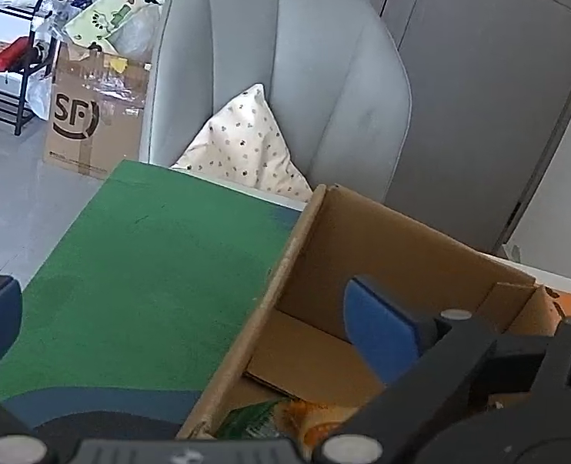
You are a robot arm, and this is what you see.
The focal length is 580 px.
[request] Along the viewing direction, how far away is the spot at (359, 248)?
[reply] roughly 34.5 centimetres
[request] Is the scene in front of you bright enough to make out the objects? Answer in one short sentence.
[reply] Yes, the scene is well lit and the main objects are easy to make out.
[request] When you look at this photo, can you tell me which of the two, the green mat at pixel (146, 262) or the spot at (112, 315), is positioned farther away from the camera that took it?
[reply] the green mat at pixel (146, 262)
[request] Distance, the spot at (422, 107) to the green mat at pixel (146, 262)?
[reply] roughly 170.4 centimetres
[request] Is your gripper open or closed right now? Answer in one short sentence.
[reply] The gripper looks open, with its blue-padded fingers spread wide apart.
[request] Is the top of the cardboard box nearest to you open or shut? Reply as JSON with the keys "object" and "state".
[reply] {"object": "cardboard box", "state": "open"}
